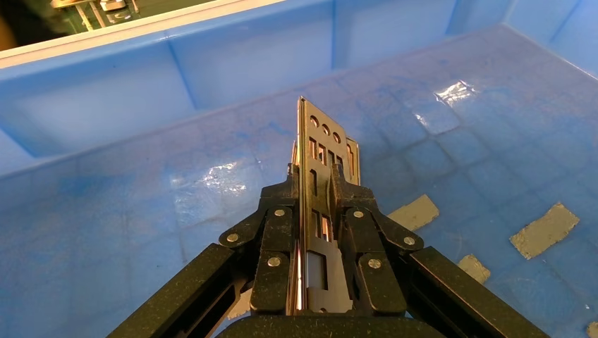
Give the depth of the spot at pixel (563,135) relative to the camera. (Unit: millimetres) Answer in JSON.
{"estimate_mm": 213}
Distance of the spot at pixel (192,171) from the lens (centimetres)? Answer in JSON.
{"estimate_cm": 20.9}
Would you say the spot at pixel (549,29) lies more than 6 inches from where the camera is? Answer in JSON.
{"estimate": true}
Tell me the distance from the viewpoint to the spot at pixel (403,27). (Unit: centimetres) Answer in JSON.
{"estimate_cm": 25.4}
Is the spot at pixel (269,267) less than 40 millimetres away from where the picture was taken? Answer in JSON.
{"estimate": false}
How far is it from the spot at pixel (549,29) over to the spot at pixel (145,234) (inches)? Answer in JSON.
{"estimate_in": 14.0}
